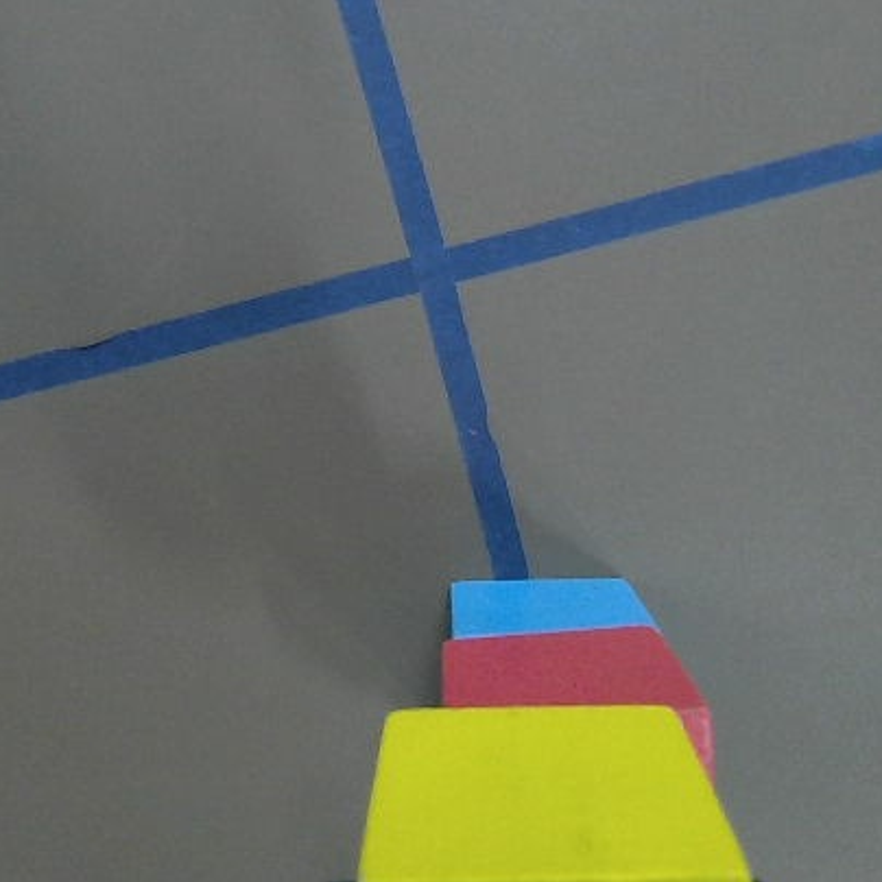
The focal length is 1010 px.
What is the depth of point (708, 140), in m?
0.279
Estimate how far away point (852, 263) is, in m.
0.283
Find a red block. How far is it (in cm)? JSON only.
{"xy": [610, 664], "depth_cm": 21.7}
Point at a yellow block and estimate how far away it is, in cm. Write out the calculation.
Pixel: (498, 804)
Edge pixels: (372, 804), (719, 804)
Span in pixels = 719 - 372 = 347 px
Physical span ~ 5.0 cm
Distance = focal length * physical span / span in pixels = 1010 * 5.0 / 347 = 14.6 cm
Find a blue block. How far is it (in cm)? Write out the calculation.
Pixel: (487, 608)
Edge pixels: (452, 610), (642, 604)
Span in pixels = sqrt((642 - 452)**2 + (610 - 604)**2) = 190 px
Physical span ~ 4.9 cm
Distance = focal length * physical span / span in pixels = 1010 * 4.9 / 190 = 26.0 cm
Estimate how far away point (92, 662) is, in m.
0.289
